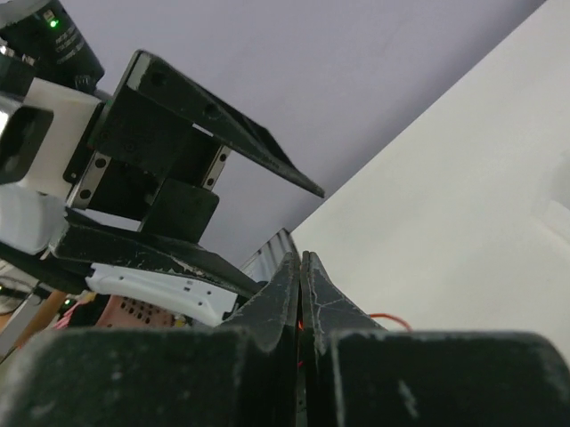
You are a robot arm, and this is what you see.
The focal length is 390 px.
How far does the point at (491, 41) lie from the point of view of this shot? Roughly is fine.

Approximately 76 centimetres.

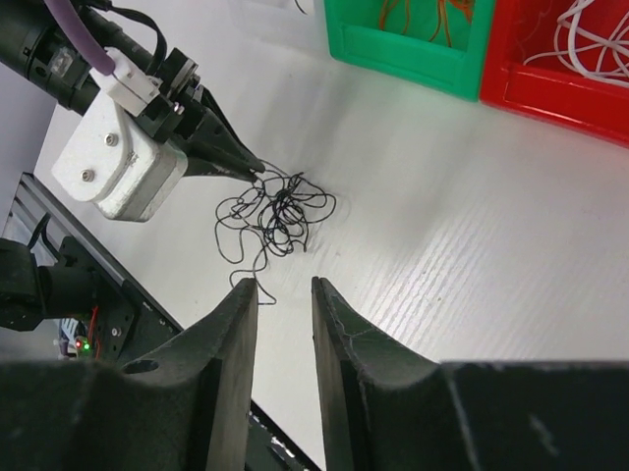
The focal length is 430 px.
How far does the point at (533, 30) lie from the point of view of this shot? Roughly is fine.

Approximately 24 centimetres.

